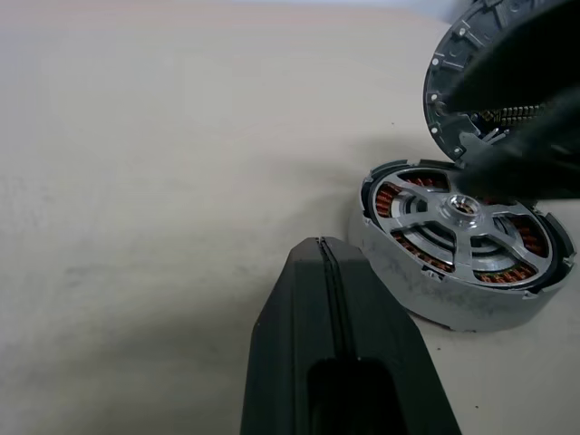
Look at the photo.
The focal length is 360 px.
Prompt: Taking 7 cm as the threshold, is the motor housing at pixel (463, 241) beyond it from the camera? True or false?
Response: true

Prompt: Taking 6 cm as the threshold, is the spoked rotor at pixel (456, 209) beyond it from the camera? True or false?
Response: true

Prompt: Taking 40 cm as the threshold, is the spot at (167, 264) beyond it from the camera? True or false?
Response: false

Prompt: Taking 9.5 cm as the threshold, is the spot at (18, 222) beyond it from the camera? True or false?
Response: true

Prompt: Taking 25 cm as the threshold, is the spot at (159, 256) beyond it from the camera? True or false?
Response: false

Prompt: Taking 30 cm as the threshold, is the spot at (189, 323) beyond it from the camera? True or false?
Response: false

